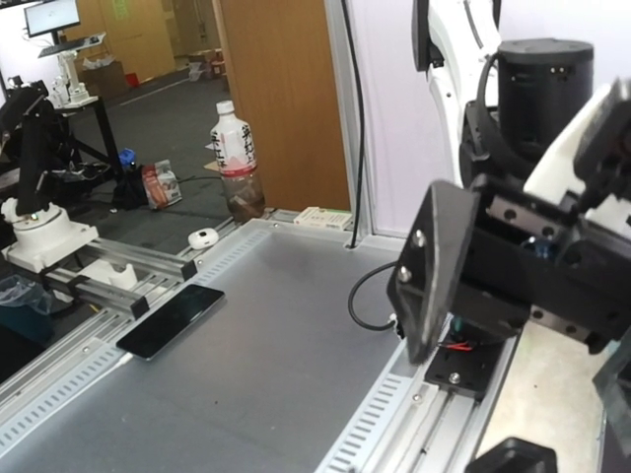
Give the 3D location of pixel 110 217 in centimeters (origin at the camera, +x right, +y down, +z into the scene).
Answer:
(-133.8, -13.1, 323.7)

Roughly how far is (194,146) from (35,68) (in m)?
1.383

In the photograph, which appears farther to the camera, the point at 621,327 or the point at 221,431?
the point at 221,431

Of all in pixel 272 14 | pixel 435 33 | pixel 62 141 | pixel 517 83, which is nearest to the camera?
pixel 517 83

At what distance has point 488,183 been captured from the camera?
0.738ft

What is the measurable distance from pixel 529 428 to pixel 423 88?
47.8 centimetres

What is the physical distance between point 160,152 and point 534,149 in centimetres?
408.2

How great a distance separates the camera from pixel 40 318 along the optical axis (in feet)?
6.592

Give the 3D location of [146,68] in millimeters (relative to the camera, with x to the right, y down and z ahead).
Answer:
(-2221, -2278, 6434)

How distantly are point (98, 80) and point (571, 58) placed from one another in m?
6.726

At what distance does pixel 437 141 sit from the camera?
2.402 feet

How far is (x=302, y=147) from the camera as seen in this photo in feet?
5.245

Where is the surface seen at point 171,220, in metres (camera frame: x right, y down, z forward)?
(-0.854, -0.102, 3.019)

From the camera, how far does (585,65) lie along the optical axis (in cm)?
24.4

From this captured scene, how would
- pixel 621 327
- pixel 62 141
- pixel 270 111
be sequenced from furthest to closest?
pixel 62 141
pixel 270 111
pixel 621 327

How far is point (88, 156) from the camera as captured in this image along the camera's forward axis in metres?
3.651

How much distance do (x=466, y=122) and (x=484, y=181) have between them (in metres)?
0.154

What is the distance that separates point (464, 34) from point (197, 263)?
1.917ft

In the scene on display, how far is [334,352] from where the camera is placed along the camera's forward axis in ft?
1.975

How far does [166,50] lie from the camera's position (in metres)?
6.565

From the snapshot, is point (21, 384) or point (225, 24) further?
point (225, 24)

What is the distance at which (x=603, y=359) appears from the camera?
51.4 cm

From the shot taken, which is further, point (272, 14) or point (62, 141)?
point (62, 141)
